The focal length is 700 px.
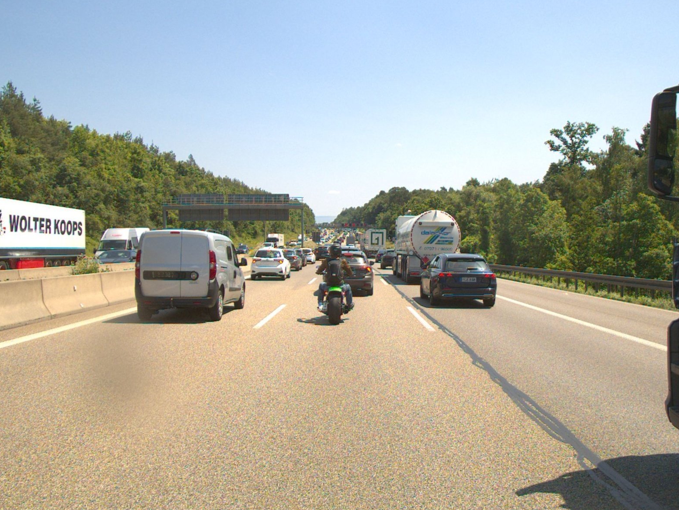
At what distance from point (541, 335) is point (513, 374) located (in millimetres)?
4429

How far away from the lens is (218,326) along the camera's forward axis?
46.7 ft

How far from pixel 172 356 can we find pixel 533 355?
5.33m

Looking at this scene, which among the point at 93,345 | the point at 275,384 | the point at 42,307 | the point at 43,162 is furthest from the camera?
the point at 43,162

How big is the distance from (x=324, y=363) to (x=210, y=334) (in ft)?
12.4

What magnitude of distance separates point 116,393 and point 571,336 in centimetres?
851

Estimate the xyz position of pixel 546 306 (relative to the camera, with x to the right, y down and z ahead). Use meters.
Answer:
(5.93, 1.40, 19.84)

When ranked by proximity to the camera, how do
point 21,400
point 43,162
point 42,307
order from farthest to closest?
point 43,162, point 42,307, point 21,400

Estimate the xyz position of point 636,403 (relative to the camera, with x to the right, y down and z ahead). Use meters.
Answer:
(3.04, 1.45, 7.06)

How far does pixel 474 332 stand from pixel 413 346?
2363 mm

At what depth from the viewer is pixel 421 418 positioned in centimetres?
645

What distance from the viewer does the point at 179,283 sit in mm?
14435

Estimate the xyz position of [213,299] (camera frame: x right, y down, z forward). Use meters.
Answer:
(-2.58, 0.88, 14.53)

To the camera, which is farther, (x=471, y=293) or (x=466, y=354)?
(x=471, y=293)

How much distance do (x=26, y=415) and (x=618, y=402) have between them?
19.1 feet

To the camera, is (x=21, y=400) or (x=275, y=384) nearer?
(x=21, y=400)

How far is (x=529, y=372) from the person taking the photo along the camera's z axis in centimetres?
895

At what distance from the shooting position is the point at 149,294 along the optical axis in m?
14.5

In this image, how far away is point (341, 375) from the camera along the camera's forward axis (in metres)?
8.70

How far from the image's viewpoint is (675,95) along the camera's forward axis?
476 centimetres

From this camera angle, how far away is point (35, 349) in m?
10.8

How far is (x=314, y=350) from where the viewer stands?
10.8m

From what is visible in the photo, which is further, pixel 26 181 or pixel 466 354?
pixel 26 181
